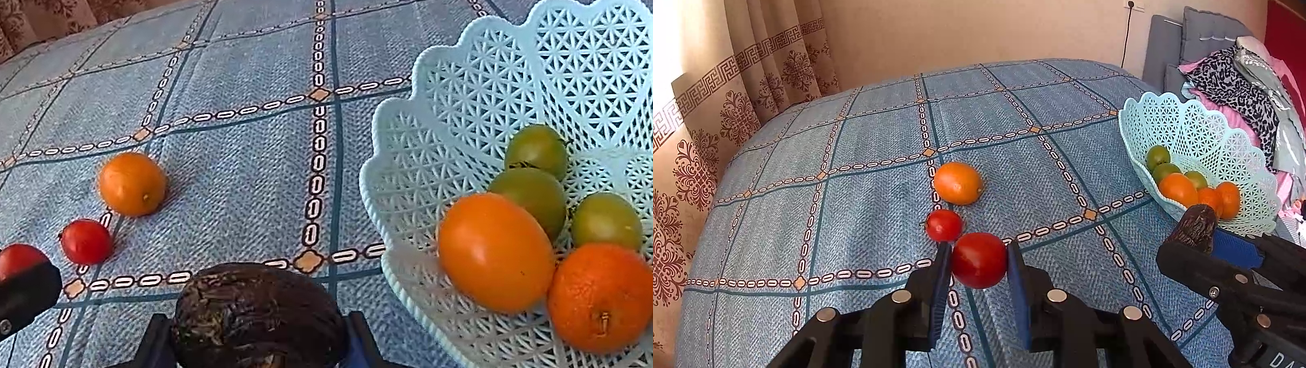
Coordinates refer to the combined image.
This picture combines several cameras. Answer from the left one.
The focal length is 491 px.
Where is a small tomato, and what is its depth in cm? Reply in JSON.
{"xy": [85, 241], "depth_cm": 25.3}
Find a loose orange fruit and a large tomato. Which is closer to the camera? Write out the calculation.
Loose orange fruit: at (133, 183), depth ≈ 26.3 cm
Large tomato: at (17, 261), depth ≈ 17.8 cm
Comparison: 17.8 < 26.3
Answer: large tomato
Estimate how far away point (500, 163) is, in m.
0.21
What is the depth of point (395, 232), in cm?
16.2
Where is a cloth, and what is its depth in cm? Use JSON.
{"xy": [183, 74], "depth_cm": 38.6}
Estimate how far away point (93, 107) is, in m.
0.39
